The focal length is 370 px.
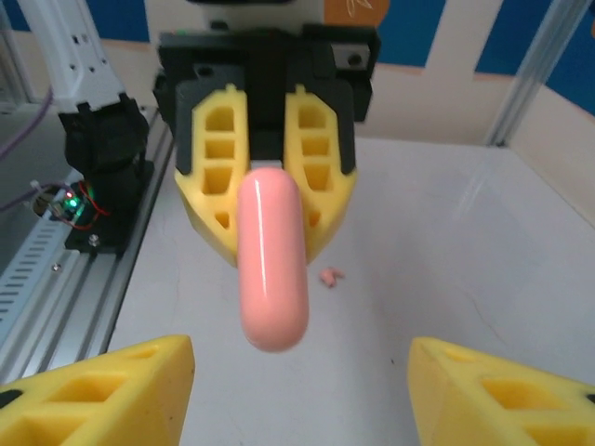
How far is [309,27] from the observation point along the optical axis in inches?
6.28

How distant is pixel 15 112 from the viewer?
664 millimetres

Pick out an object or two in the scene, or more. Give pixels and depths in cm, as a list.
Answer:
- charging case (271,269): 10.1 cm
- tiny pink earbud (329,277): 43.8 cm

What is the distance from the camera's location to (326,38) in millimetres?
160

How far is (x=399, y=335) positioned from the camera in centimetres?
39.9

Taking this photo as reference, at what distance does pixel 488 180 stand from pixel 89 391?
2.420 feet

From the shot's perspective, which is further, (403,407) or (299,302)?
(403,407)

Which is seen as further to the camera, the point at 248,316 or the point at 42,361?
the point at 42,361

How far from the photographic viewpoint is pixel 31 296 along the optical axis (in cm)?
38.4

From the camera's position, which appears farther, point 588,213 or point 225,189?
point 588,213

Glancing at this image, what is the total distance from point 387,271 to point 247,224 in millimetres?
392

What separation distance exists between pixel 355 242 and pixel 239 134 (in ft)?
1.28

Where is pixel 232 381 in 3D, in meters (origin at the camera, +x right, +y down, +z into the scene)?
(-0.058, 0.150, 0.340)

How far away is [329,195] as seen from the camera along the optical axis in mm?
129

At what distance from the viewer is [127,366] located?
72mm

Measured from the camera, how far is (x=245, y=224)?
10.8 centimetres

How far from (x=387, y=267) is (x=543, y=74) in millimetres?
594

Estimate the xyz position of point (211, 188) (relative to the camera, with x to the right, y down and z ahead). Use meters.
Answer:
(-0.031, -0.012, 0.134)
